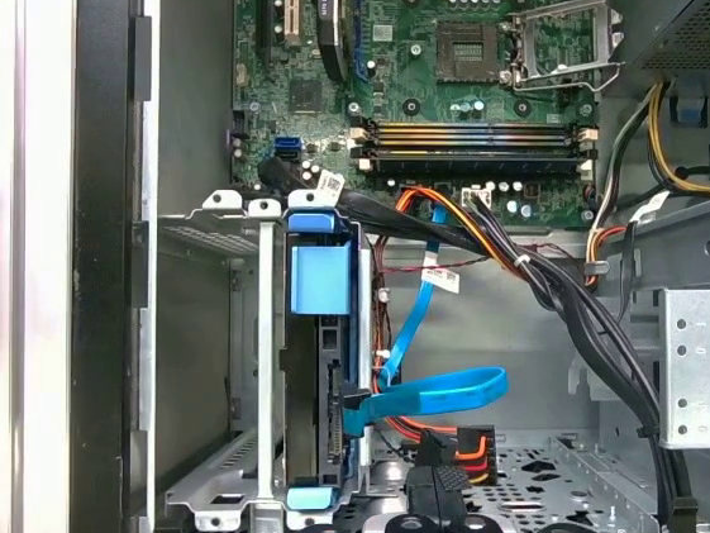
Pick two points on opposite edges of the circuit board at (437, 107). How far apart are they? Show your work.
Real span: about 24.3 cm
Edges: (234, 107), (595, 107)
Apparent span = 595 - 234 = 361 px
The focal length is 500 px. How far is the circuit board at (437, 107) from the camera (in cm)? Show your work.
Depth = focal length * real span / apparent span = 500 * 24.3 / 361 = 33.7 cm
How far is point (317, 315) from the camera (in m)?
0.198
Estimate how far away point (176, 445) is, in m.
0.241
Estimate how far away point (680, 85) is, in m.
0.331
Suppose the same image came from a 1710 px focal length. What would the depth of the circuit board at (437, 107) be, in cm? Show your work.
Depth = focal length * real span / apparent span = 1710 * 24.3 / 361 = 115.1 cm
